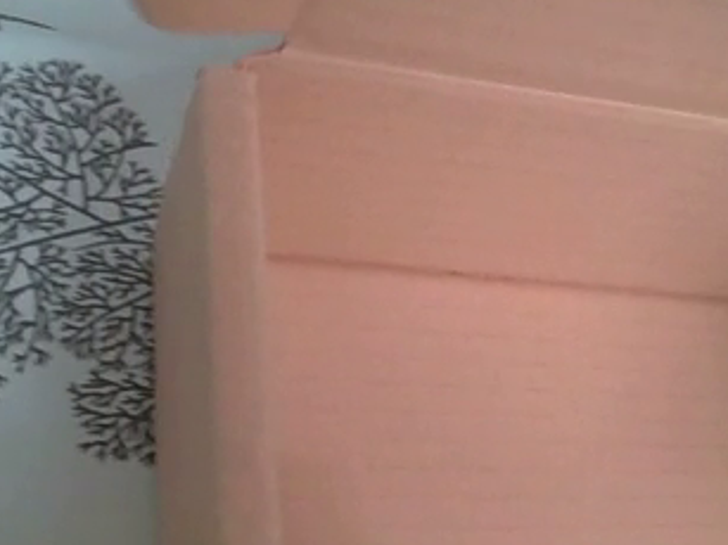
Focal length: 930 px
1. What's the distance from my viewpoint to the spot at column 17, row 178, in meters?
0.126 m
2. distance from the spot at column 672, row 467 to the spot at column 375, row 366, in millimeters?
52 mm
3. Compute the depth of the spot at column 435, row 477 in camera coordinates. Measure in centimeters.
13.1 cm
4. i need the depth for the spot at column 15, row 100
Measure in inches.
5.2 in
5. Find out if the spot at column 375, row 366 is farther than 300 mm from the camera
nope
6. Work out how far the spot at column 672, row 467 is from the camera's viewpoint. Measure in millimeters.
149 mm
